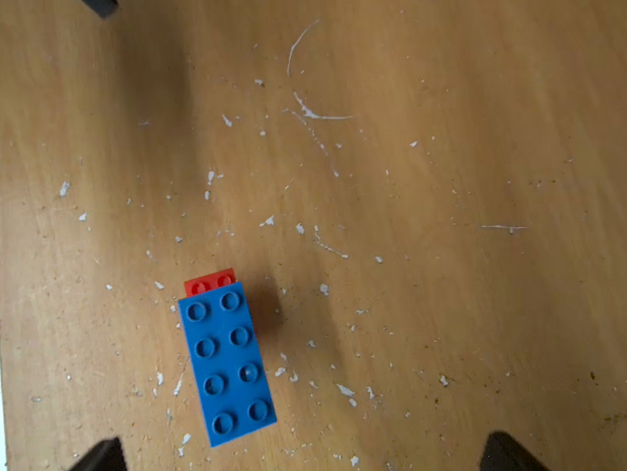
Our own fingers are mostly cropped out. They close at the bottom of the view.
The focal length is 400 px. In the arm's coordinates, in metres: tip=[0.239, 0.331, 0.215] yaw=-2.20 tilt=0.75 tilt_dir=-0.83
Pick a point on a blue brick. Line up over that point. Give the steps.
Blue brick: pixel (234, 391)
Going straight down, the gripper lands at: (260, 406)
Gap right in the picture ≈ -0.011 m
Gap up in the picture ≈ 0.005 m
Picture right, in the arm's axes = (cos(yaw), sin(yaw)) = (cos(-2.20), sin(-2.20)) = (-0.589, -0.808)
Picture up, in the arm's axes = (-sin(yaw), cos(yaw)) = (0.808, -0.589)
Move = gap right × picture right + gap up × picture up = -0.011 × (-0.589, -0.808) + 0.005 × (0.808, -0.589) = (0.011, 0.006) m
Target = tip + move = (0.239, 0.331) + (0.011, 0.006) = (0.250, 0.337) m
Length of the move = √(0.011² + 0.006²) = 0.013 m
Lined up before the move (within 0.02 m)? 0.013 < 0.02, so yes
